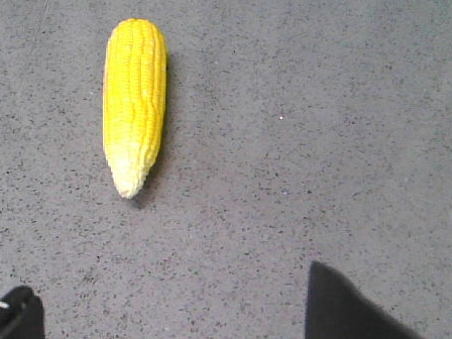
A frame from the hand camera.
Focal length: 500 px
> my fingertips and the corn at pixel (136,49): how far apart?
about 31.6 centimetres
